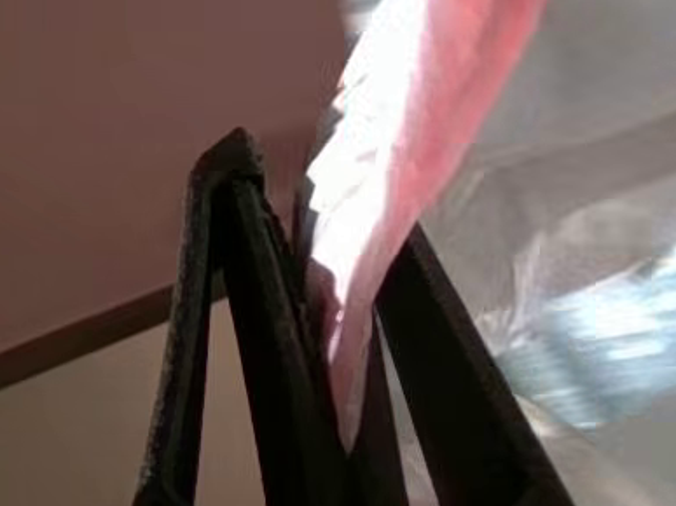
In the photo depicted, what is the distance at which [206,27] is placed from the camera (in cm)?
56.2

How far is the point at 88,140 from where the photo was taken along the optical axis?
558mm

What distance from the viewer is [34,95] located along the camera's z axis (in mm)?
529

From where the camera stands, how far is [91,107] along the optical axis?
55.1 cm

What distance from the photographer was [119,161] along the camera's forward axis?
573 millimetres
